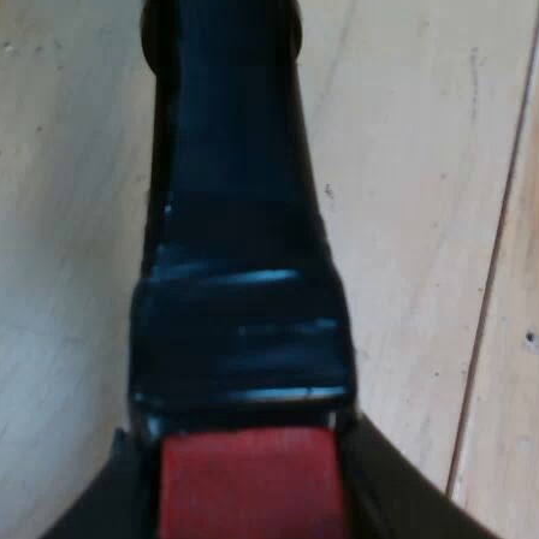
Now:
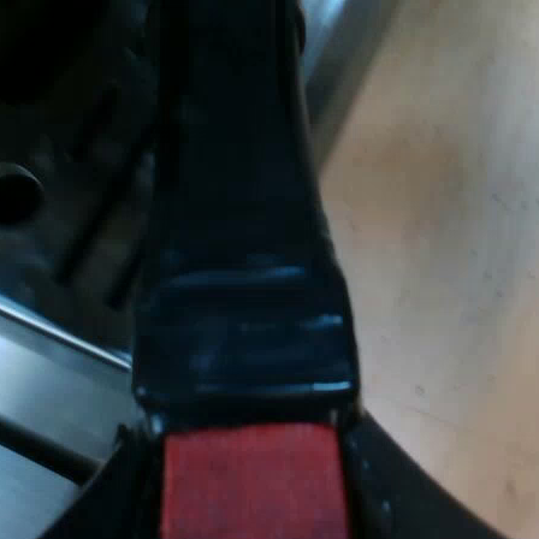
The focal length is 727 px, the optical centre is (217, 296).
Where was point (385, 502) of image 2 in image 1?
on the gripper
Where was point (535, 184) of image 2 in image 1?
[56, 20]
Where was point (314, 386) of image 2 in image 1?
moved
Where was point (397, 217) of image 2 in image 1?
out of view
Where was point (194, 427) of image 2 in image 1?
moved
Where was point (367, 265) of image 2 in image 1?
out of view
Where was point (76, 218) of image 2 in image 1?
out of view
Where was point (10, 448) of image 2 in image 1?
out of view
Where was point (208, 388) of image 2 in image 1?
moved
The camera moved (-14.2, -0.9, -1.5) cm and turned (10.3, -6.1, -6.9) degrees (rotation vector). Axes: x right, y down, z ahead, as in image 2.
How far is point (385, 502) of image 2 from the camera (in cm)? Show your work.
In image 1: it moves with the camera, so can't triangulate
Depth ≈ 8.4 cm
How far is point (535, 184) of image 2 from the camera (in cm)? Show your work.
In image 1: (56, 20)
Lens distortion: small
With the camera's turn undone = (56, 20) rotated by (-10.3, 6.1, 6.9) degrees = (166, 153)
Disparity in x = 166 - 535 = -369 px
Pixels from centre = 166 - 217 = -51 px
Depth = (focal length * move right - pixels from centre * move ahead) / disparity = (727 * (-14.2) - (-51) * (-1.5)) / (-369) = (-10323.4 - 76.5) / (-369) = -10399.9 / (-369) = 28.2 cm
